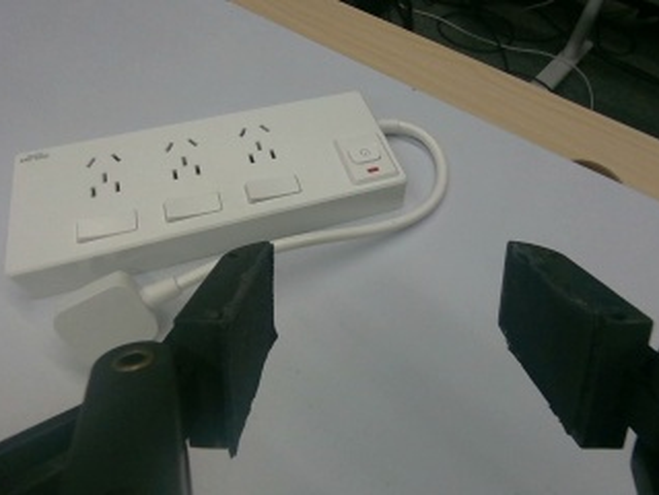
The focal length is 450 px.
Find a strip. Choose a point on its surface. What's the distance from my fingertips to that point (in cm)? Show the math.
Where the fingertips would meet: pixel (382, 273), depth ≈ 11.2 cm
Strip: pixel (200, 186), depth ≈ 25.0 cm
Forward = object depth - fingertip depth = 25.0 - 11.2 = 13.8 cm
Right of the fingertips ≈ -9.1 cm
Down from the fingertips ≈ -4.0 cm
Distance = √(forward² + right² + down²) = √(13.8² + (-9.1)² + (-4.0)²) = 17.0 cm
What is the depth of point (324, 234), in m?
0.240
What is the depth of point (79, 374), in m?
0.213
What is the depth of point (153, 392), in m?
0.060
